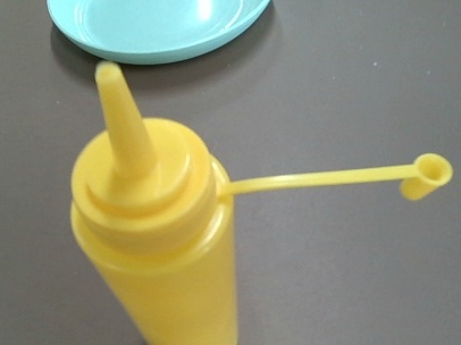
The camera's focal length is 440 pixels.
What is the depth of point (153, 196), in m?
0.107
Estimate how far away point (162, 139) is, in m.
0.117
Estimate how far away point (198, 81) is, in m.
0.340
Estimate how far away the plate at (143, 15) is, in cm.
36.4
